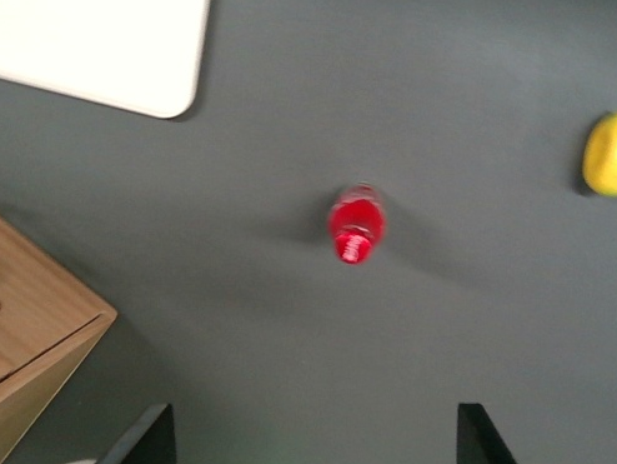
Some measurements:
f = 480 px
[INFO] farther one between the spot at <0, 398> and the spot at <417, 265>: the spot at <417, 265>
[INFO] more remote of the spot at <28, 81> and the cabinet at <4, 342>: the spot at <28, 81>
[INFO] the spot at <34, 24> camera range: 56.1 cm
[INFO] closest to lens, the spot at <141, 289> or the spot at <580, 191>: the spot at <580, 191>
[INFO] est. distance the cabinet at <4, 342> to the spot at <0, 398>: 6.8 cm
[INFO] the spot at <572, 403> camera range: 58.4 cm
